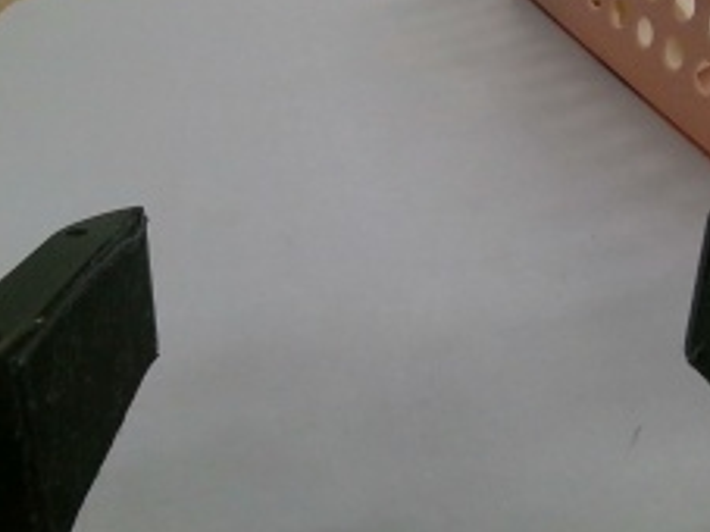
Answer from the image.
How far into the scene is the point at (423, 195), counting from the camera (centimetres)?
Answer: 20.2 cm
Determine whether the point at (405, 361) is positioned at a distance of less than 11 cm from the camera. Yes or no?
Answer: No
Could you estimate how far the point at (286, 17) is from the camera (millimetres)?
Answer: 294 mm
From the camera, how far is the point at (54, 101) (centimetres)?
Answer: 25.5 cm
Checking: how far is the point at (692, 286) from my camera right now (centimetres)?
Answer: 17.0 cm
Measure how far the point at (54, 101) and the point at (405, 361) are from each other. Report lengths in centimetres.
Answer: 17.9 cm
